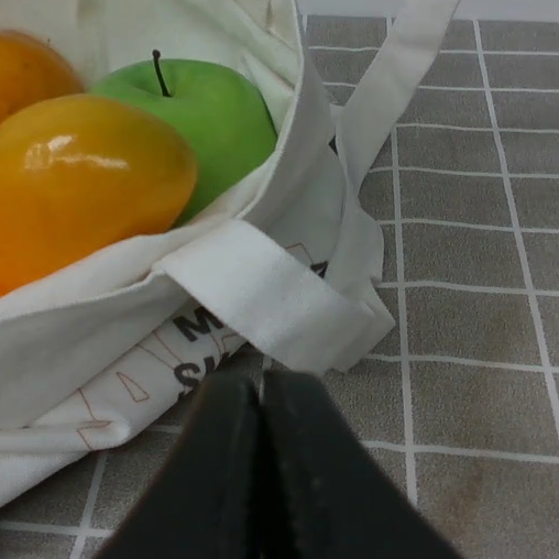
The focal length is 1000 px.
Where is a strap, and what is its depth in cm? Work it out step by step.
Pixel: (273, 300)
Edge pixels: (241, 334), (295, 258)
Size in pixels = √((295 - 241)² + (334 - 258)²) = 93 px
Real size ≈ 2.4 cm
Depth = focal length × real size / size in pixels = 1000 × 2.4 / 93 = 25.8 cm
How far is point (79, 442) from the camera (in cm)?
29.4
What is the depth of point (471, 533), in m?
0.294
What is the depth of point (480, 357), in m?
0.351
